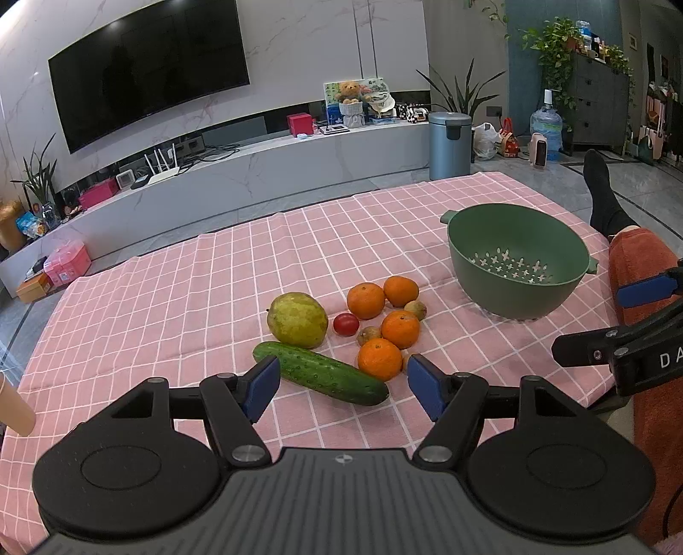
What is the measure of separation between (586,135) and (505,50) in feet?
3.526

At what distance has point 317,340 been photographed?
34.6 centimetres

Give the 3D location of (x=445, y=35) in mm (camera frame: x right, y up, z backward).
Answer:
(707, 1707, -1600)

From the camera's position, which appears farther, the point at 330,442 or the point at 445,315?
the point at 445,315

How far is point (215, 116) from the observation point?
62.53 inches

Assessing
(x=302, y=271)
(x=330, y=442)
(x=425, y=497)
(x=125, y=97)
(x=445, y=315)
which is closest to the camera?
(x=425, y=497)

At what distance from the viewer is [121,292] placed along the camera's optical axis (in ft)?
1.677

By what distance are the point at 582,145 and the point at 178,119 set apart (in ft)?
10.652

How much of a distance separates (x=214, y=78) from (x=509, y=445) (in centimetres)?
190.8

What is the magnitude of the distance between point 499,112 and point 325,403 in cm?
260.8

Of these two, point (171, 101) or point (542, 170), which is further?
point (542, 170)

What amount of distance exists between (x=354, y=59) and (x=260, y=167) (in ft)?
2.953

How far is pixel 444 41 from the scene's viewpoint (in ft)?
5.354

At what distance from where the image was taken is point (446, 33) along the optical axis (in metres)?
1.594

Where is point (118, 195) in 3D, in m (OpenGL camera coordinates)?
(-1.325, 0.526, -1.492)

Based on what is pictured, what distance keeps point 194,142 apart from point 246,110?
0.362m

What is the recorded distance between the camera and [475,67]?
1779 millimetres

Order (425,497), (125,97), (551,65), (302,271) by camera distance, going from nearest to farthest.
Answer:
(425,497) < (302,271) < (125,97) < (551,65)

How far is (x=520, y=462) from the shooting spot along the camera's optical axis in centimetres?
5.1

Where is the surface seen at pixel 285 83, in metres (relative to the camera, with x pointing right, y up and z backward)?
(-0.332, 1.186, -1.592)

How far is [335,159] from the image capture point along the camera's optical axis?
5.664 ft

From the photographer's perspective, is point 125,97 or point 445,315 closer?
point 445,315

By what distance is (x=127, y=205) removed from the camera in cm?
147.4
